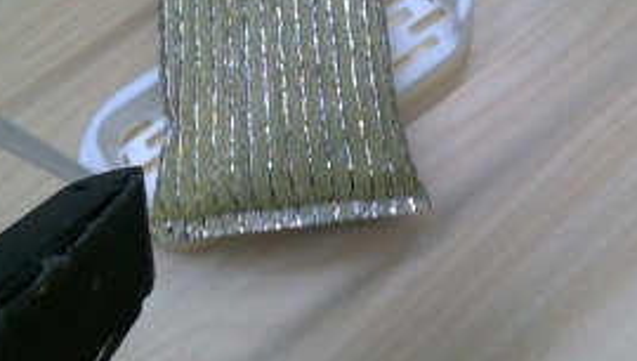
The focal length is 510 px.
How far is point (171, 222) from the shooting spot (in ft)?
0.575

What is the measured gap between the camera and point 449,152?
194 millimetres

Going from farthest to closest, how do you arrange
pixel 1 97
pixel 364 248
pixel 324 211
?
1. pixel 1 97
2. pixel 364 248
3. pixel 324 211

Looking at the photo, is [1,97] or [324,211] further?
[1,97]

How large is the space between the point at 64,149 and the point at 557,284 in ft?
0.688

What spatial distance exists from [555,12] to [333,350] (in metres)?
0.160

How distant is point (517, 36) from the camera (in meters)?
0.203

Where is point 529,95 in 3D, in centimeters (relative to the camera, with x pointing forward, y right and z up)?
(19.4, 8.3, 3.3)

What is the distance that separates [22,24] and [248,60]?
6.04 inches

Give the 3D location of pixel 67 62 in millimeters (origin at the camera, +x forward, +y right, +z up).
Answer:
(251, -120, 57)

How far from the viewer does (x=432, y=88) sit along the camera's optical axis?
19.9 cm

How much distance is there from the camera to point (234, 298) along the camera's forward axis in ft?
0.637

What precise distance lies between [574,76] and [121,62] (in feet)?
0.655

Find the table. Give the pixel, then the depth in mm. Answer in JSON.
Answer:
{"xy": [609, 88], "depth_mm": 188}

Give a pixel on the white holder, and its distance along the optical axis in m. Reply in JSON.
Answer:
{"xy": [418, 5], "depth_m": 0.199}

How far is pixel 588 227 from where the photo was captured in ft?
0.572

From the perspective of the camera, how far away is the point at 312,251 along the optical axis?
0.193m

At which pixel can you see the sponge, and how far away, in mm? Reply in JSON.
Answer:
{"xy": [281, 67], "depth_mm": 183}

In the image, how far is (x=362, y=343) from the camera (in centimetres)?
17.8
